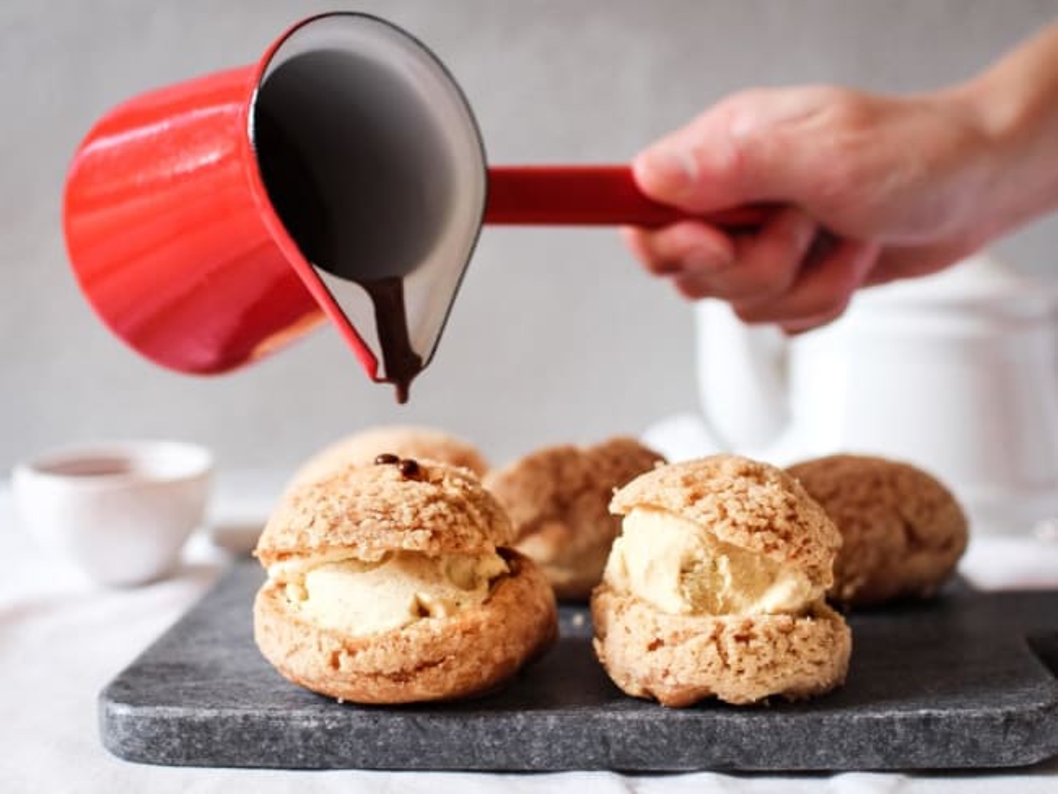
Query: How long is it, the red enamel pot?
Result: 19.4 cm.
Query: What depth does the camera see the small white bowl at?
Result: 72.5 cm.
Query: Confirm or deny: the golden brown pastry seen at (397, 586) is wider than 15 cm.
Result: No.
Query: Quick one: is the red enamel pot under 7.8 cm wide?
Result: No.
